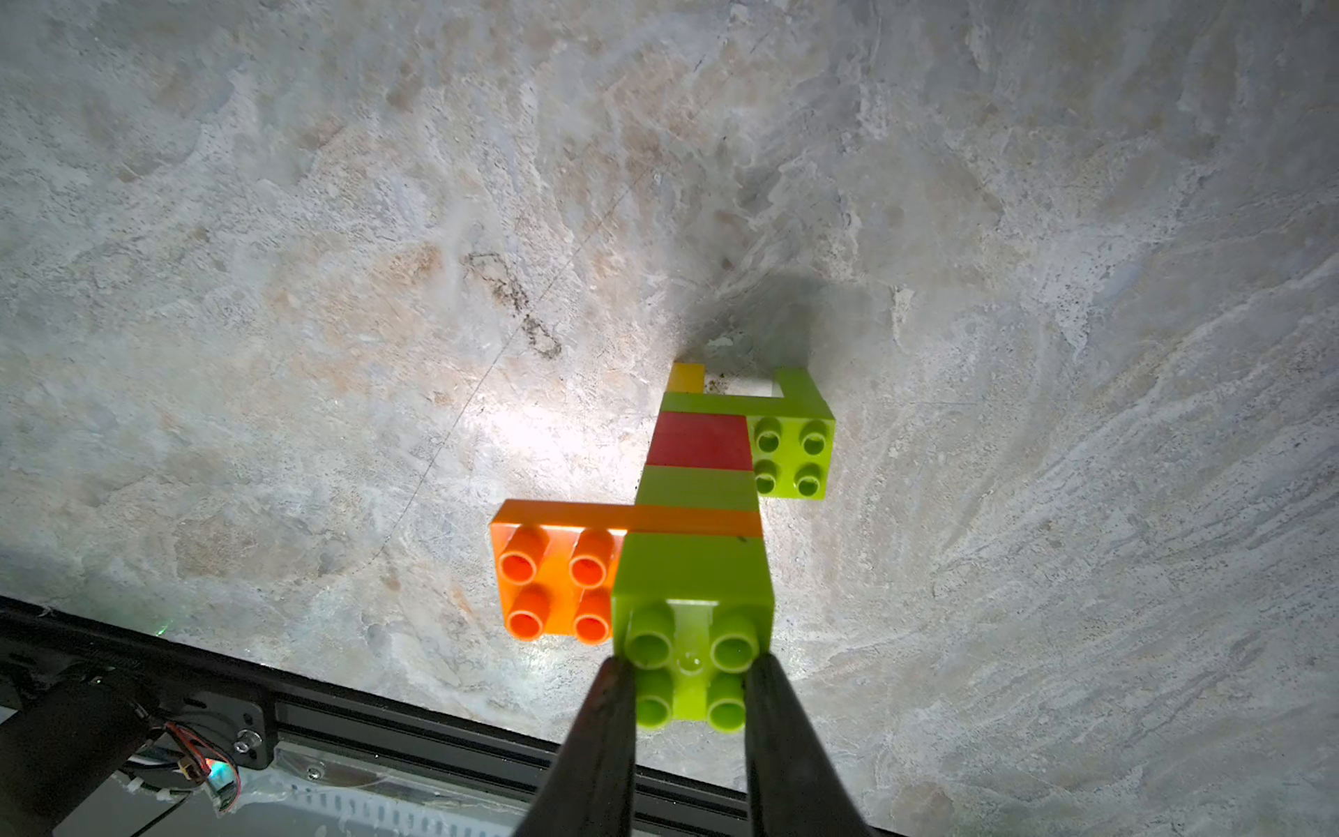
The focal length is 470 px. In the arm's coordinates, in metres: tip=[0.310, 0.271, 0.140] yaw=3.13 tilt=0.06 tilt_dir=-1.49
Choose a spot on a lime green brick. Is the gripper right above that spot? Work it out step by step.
Lime green brick: at (694, 602)
Spot straight below the gripper: (684, 682)
Offset right in the image ≈ 0.002 m
Offset up in the image ≈ 0.020 m
Image right, in the arm's axes = (cos(yaw), sin(yaw)) = (cos(3.13), sin(3.13)) = (-1.000, 0.012)
Image up, in the arm's axes = (-sin(yaw), cos(yaw)) = (-0.012, -1.000)
Move = offset right * image right + offset up * image up = 0.002 * (-1.000, 0.012) + 0.020 * (-0.012, -1.000) = (-0.002, -0.020) m
New position = tip + move = (0.310, 0.271) + (-0.002, -0.020) = (0.308, 0.251) m
Length of the move = sqrt((-0.002)^2 + (-0.020)^2) = 0.02010 m
Lined up (within 0.02 m)? 0.02010 >= 0.02, so no
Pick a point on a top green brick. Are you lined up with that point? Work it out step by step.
Top green brick: at (792, 425)
Spot straight below the gripper: (684, 682)
Offset right in the image ≈ 0.039 m
Offset up in the image ≈ 0.012 m
Image right, in the arm's axes = (cos(yaw), sin(yaw)) = (cos(3.13), sin(3.13)) = (-1.000, 0.012)
Image up, in the arm's axes = (-sin(yaw), cos(yaw)) = (-0.012, -1.000)
Move = offset right * image right + offset up * image up = 0.039 * (-1.000, 0.012) + 0.012 * (-0.012, -1.000) = (-0.039, -0.012) m
New position = tip + move = (0.310, 0.271) + (-0.039, -0.012) = (0.271, 0.259) m
Length of the move = sqrt((-0.039)^2 + (-0.012)^2) = 0.041 m
Lined up (within 0.02 m)? 0.041 >= 0.02, so no
